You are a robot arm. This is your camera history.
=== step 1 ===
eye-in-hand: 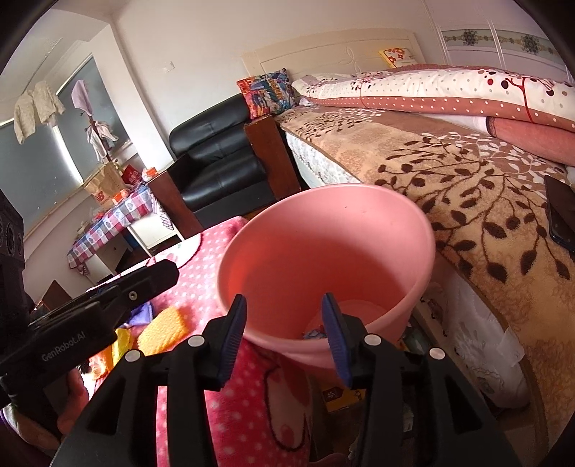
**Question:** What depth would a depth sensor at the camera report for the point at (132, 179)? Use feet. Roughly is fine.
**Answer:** 6

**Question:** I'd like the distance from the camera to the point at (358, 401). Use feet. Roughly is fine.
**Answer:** 1

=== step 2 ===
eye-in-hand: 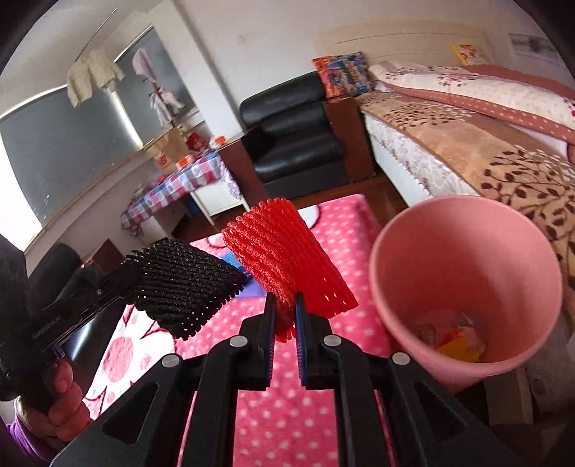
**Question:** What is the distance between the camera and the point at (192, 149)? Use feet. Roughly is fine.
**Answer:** 6

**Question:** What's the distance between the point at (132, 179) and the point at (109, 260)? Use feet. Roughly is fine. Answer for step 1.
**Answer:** 3

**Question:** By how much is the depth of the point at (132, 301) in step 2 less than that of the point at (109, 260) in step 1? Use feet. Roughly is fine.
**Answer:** 5

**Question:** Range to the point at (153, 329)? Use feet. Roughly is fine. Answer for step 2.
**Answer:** 1

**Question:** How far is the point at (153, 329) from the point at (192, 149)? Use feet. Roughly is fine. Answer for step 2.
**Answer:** 7

